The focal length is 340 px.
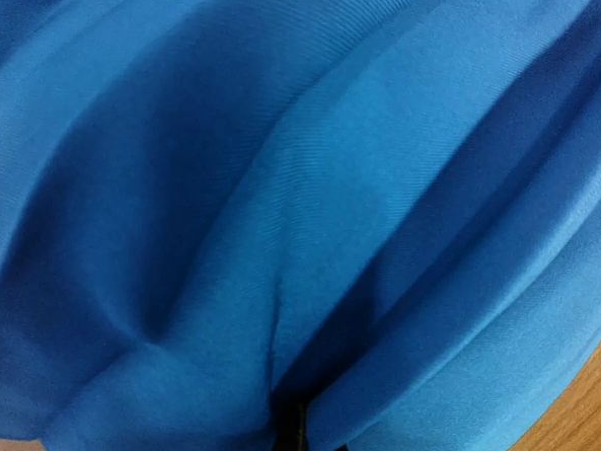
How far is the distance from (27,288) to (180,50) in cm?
9.6

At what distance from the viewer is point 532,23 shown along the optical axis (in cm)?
8.5

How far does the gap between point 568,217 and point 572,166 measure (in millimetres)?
16

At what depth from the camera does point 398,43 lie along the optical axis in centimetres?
8.9

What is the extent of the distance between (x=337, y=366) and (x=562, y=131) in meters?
0.102

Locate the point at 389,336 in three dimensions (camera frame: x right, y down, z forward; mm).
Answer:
(24, 30, 87)

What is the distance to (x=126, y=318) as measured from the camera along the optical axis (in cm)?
9.7

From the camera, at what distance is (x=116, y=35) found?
93mm

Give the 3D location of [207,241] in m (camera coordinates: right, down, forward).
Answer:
(-0.027, 0.005, 0.096)

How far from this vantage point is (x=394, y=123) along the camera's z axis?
91mm

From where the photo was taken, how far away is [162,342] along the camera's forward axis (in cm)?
9.6

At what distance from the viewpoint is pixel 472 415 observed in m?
0.090

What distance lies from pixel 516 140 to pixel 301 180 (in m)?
0.067

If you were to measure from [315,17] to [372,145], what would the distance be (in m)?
0.040

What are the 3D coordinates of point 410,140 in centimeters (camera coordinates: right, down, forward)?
(3.1, -2.4, 9.1)

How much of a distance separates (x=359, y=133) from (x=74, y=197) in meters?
0.091

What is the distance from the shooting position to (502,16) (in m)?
0.085

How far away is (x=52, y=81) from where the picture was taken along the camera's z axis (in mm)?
93
